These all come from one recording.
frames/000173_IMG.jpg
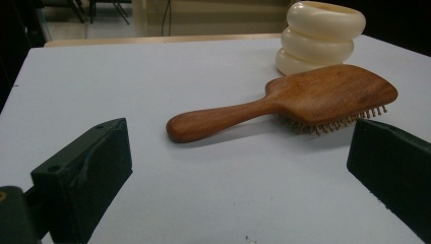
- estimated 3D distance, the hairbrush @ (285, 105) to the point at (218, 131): 69 millimetres
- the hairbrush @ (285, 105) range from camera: 210 millimetres
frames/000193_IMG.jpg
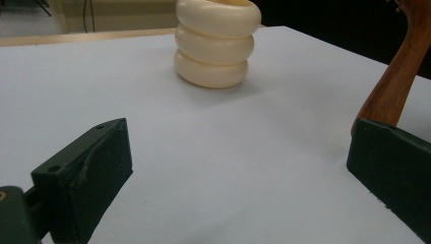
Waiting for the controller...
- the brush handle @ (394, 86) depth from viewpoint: 179 millimetres
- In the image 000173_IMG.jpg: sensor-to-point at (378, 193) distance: 81 millimetres
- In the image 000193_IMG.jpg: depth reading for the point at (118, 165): 79 millimetres
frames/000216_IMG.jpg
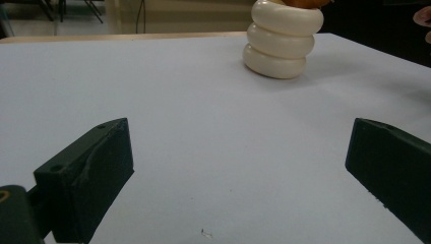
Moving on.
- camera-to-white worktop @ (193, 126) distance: 222 millimetres
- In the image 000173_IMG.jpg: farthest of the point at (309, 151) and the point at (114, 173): the point at (309, 151)
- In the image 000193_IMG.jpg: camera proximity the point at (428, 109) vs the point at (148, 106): the point at (148, 106)
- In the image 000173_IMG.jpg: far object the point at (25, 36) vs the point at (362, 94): the point at (25, 36)
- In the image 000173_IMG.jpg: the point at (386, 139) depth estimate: 77 millimetres
